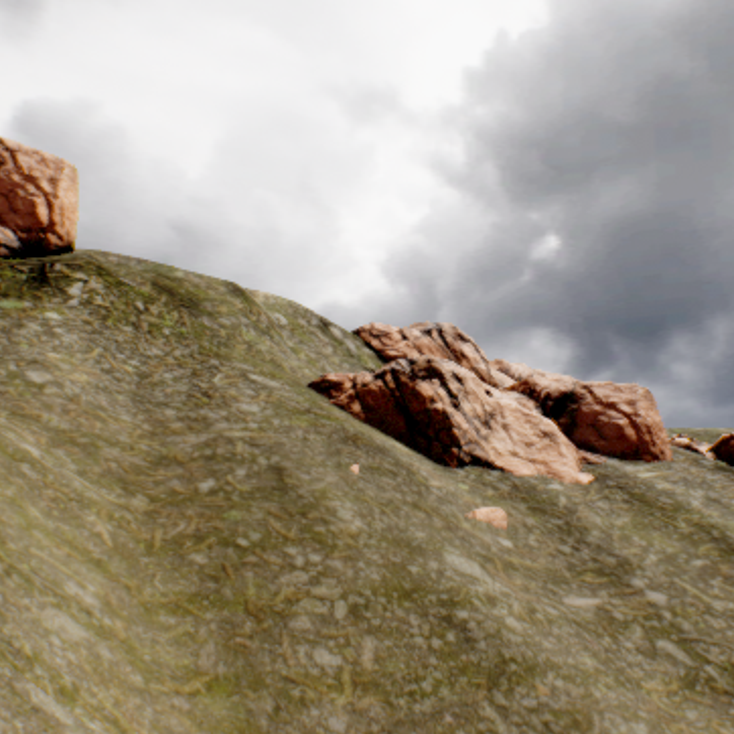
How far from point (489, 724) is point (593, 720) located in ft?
10.5

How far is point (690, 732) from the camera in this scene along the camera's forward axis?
19747mm

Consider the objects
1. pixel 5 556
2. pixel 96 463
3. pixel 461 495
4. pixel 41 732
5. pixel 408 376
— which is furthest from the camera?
pixel 408 376

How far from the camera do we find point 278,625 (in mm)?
20663

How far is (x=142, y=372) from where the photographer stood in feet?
130

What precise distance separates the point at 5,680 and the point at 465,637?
12.9 m

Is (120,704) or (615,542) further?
(615,542)

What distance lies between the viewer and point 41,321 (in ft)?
133

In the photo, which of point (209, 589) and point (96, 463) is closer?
point (209, 589)

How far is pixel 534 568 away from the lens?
28158mm

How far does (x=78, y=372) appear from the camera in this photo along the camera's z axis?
1414 inches

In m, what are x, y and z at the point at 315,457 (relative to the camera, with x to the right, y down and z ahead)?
(-2.26, 4.18, 32.49)

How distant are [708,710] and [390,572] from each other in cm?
1109

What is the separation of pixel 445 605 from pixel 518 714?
4.50 metres

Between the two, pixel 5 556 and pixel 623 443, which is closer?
pixel 5 556

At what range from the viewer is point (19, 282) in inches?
1754

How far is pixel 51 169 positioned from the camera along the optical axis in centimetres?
5292

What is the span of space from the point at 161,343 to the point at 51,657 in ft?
100

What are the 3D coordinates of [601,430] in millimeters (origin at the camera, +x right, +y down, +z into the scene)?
(16448, 4365, 44328)

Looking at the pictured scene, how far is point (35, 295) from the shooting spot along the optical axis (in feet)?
144

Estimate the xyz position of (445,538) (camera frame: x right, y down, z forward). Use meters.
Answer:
(3.38, 6.91, 27.48)

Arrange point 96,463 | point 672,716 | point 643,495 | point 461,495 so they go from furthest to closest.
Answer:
1. point 643,495
2. point 461,495
3. point 96,463
4. point 672,716

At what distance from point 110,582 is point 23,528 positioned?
110 inches
